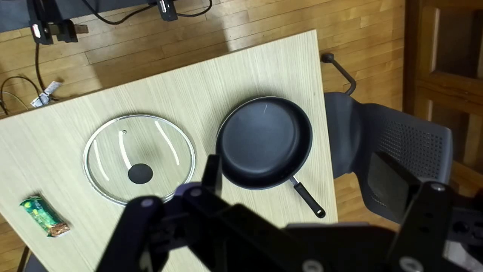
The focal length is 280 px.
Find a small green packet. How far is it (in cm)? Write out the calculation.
Location: (45, 216)
Endpoints: (28, 197), (61, 234)
Size in pixels = sqrt((61 - 28)^2 + (234 - 197)^2) = 50 px
Actual size: about 12.9 cm
Distance = focal length * actual size / size in pixels = 280 * 12.9 / 50 = 72.2 cm
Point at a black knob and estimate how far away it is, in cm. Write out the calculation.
Location: (140, 173)
Endpoints: (140, 163), (140, 184)
Size in pixels = 184 - 163 = 21 px
Actual size: about 5.2 cm
Distance = focal length * actual size / size in pixels = 280 * 5.2 / 21 = 69.3 cm
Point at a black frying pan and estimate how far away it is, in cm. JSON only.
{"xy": [260, 138], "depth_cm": 80.6}
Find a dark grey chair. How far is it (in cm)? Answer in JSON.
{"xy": [381, 128], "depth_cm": 103.6}
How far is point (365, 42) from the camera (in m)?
1.645
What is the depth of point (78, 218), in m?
0.757
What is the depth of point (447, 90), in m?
1.541
